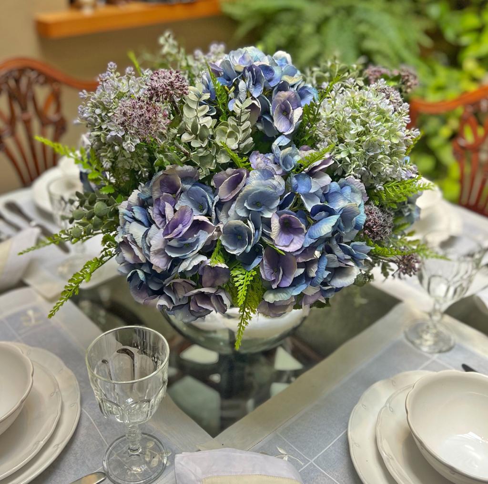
To pick up the green foliage sprig located at 245,295, how wide is it across (cm)?
Approximately 3.4 centimetres.

How far is the artificial flower arrangement located at 244,181 from me, looking through this camera (cm)?
The depth is 89.5 centimetres.

What's nearer the camera in this picture, the clear glass bowl vase located at 228,326 or the green foliage sprig located at 245,295?
It looks like the green foliage sprig is nearer.

Check the length of the clear wine glass located at 444,287. I need it in cm.
17.2 centimetres end to end.

